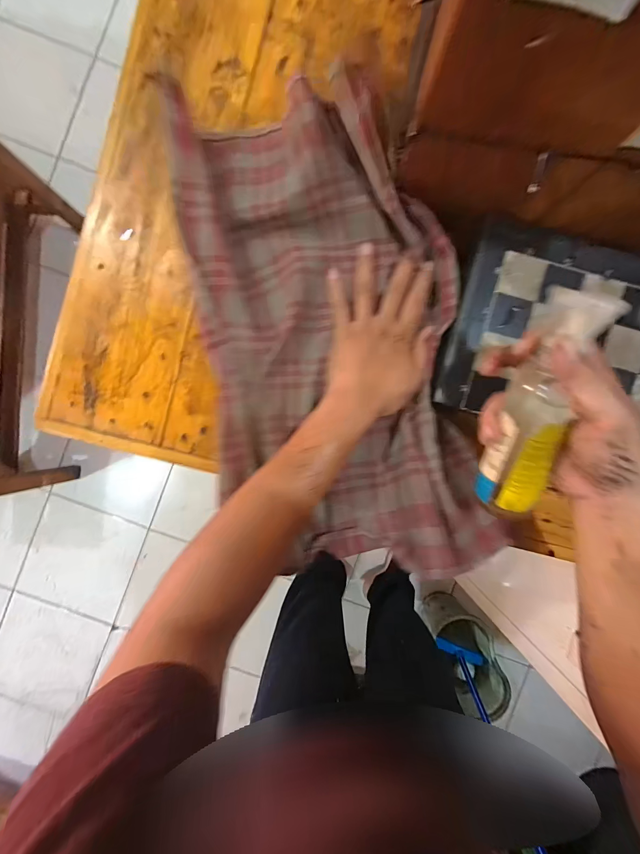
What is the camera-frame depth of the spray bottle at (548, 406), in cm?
24.7
